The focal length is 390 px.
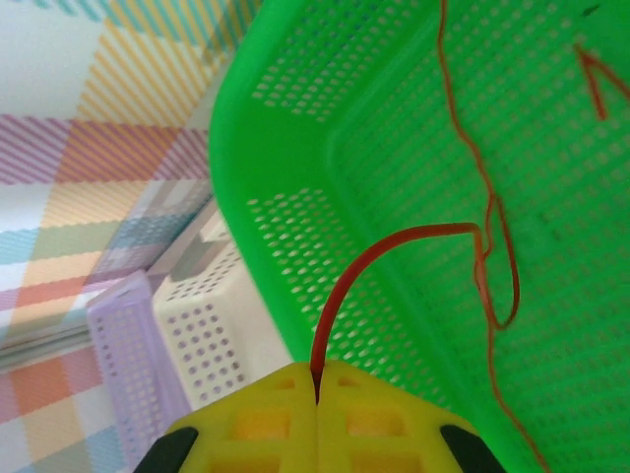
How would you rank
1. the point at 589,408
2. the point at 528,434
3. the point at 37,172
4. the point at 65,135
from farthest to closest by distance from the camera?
the point at 37,172 → the point at 65,135 → the point at 528,434 → the point at 589,408

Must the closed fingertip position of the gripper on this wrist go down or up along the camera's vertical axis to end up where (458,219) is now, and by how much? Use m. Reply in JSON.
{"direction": "up", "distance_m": 0.048}

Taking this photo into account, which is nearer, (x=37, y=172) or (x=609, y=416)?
(x=609, y=416)

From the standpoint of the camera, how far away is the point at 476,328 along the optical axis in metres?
0.262

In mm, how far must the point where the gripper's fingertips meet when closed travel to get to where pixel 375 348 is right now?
186

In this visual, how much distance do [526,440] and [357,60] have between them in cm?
27.8

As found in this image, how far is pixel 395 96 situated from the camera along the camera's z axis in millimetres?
276

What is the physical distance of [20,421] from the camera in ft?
2.369

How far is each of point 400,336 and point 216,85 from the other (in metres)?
0.241

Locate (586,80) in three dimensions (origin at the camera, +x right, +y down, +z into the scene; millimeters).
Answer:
(145, -83, 201)

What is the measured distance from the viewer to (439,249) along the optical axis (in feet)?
0.888

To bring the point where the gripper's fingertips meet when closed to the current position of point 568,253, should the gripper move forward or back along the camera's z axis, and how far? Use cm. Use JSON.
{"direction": "forward", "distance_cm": 12.6}

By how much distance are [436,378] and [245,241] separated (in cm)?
16.8

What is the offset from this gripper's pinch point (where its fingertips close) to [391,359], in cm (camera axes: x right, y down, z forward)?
(5.5, 4.9, 17.6)

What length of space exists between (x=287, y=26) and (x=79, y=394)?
0.867 metres

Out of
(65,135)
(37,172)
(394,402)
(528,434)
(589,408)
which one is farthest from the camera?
(37,172)

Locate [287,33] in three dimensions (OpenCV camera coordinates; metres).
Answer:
(-0.013, -0.120, 0.227)

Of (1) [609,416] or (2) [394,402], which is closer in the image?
(2) [394,402]

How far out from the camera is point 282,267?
26.7 cm

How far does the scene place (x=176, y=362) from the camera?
1.333ft

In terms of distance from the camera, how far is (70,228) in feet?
1.382

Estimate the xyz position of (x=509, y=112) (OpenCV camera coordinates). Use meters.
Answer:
(0.118, -0.074, 0.228)

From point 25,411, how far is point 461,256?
33.93 inches

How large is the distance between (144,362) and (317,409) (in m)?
0.647

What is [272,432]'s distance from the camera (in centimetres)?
7.2

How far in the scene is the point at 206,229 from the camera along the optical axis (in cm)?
32.8

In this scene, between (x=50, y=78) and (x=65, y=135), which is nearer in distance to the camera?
(x=50, y=78)
